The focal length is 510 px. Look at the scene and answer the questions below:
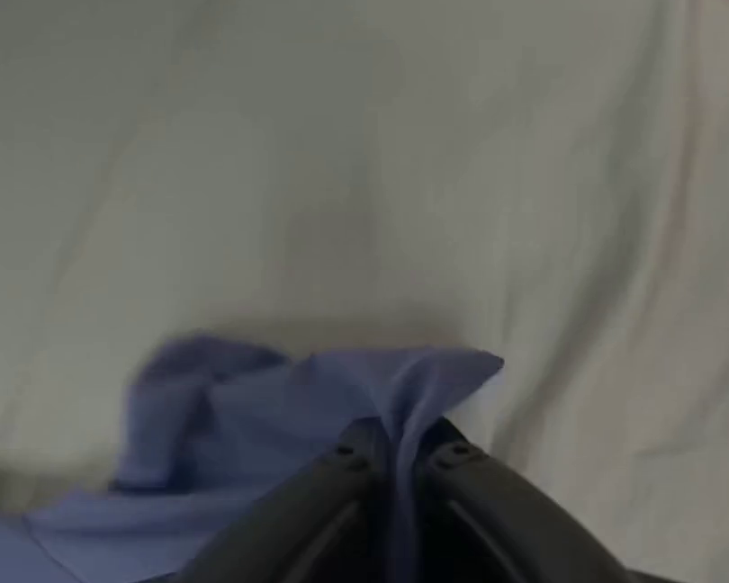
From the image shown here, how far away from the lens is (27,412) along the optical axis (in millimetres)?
213

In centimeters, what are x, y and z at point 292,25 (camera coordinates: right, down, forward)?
(-4.6, -16.1, 28.2)

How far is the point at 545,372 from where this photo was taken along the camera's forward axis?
0.585ft

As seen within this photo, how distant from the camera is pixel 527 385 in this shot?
0.584 ft

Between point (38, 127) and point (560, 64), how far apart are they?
0.34 m

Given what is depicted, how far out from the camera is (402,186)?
22.1 centimetres

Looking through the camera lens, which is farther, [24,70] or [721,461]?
[24,70]

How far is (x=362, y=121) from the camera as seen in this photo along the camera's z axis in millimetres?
240

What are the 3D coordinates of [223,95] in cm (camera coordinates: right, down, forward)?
(-8.1, -10.8, 26.7)

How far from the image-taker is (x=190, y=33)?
0.30 m

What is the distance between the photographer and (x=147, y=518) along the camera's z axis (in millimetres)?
180

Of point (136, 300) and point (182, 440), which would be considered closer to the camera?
point (182, 440)

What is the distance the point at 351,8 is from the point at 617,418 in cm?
26.5

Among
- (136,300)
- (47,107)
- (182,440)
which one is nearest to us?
(182,440)

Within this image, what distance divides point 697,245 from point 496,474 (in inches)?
6.23

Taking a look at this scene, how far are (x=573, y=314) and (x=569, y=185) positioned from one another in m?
0.06

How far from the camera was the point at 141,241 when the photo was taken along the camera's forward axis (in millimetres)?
238

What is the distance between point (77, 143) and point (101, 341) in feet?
0.46

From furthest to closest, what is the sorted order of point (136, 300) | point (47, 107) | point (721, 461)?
1. point (47, 107)
2. point (136, 300)
3. point (721, 461)

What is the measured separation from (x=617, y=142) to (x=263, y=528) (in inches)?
8.43

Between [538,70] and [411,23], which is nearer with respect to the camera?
[538,70]

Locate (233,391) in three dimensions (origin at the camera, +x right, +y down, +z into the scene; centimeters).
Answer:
(-4.8, 3.7, 18.2)

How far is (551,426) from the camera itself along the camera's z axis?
17.1cm
